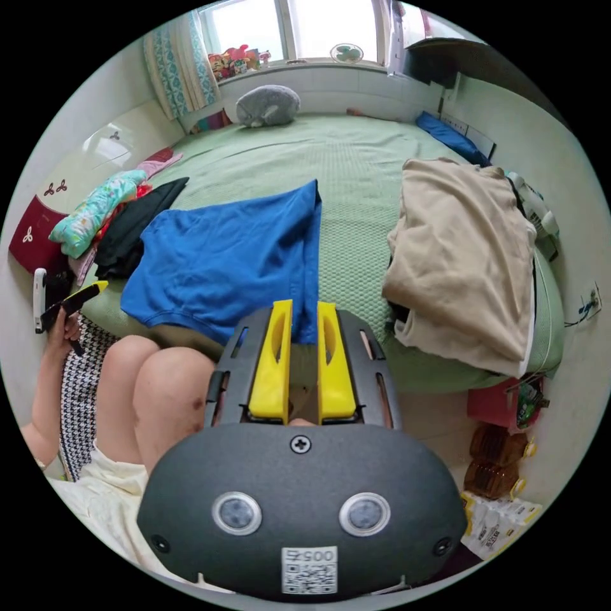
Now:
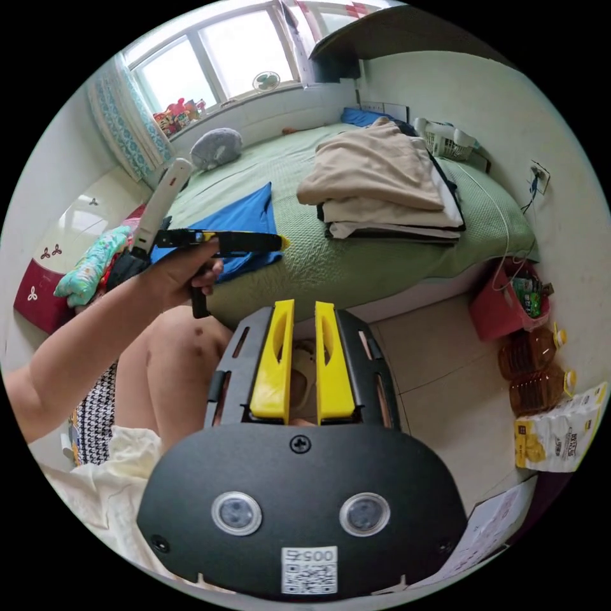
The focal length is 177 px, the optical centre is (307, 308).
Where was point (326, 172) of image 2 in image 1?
[442, 265]
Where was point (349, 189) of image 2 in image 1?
[462, 323]
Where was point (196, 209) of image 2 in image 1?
[221, 179]
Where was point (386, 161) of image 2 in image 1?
[505, 265]
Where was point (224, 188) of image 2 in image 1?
[261, 160]
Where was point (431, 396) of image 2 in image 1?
hidden
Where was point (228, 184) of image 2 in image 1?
[268, 157]
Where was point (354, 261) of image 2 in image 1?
[402, 369]
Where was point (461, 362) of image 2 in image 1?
[441, 430]
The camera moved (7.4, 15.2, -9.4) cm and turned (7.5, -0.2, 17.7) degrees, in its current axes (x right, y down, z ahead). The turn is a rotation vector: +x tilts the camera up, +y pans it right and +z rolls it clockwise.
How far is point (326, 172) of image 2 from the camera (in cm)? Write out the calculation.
Same point in image 1: (442, 265)
Lens distortion: too large to triangulate
Estimated depth ≈ 22.3 cm
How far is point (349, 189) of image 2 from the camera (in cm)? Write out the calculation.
Same point in image 1: (462, 323)
Lens distortion: too large to triangulate
Estimated depth ≈ 21.0 cm
